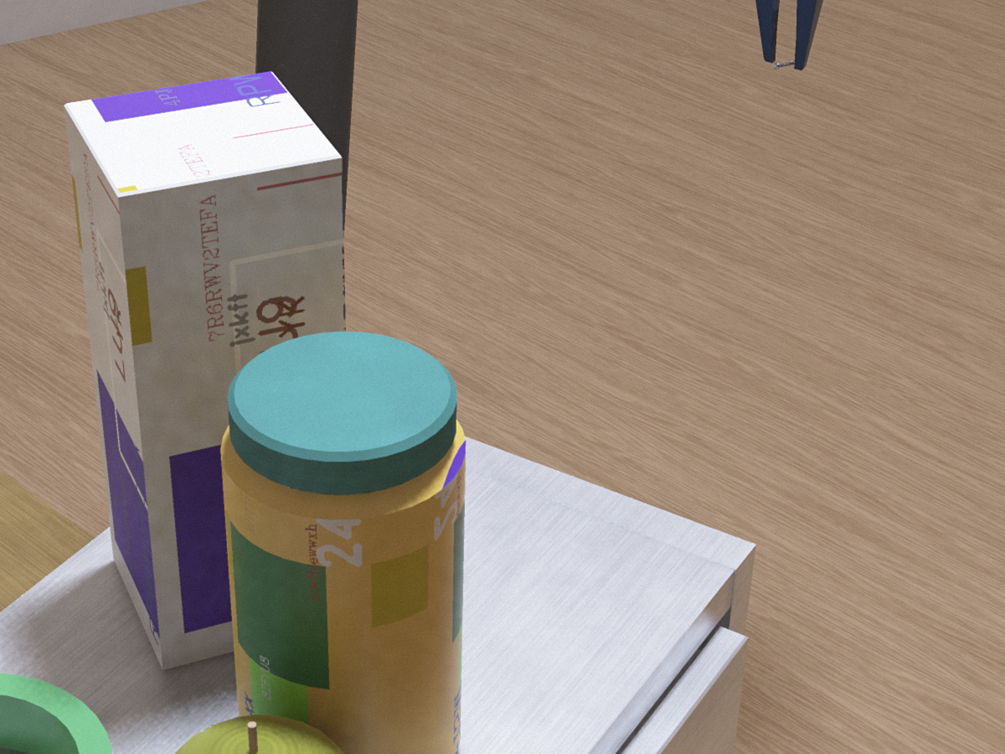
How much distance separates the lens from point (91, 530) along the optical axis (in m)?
3.071

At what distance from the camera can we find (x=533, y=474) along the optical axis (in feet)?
2.509

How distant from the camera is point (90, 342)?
25.97 inches

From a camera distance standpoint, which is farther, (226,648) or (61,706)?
(226,648)

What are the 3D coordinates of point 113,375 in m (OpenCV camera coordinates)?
(-0.127, 0.000, 0.632)

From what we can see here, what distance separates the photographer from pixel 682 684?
27.36 inches

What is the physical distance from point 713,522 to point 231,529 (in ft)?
8.545

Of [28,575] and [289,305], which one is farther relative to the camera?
[28,575]

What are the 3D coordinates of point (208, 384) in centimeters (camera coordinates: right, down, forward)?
(-9.3, 0.2, 61.0)

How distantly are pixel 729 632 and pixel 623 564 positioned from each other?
0.047 meters

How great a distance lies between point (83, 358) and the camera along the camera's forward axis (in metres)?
3.485

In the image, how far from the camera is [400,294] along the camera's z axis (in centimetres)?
370.1

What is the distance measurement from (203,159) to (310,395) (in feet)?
0.272

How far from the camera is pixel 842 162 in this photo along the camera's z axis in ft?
13.831

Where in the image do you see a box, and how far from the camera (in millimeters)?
(188, 308), 593 millimeters

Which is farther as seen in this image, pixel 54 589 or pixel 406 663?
pixel 54 589

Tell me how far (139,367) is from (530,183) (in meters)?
3.528

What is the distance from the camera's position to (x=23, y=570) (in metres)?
1.505
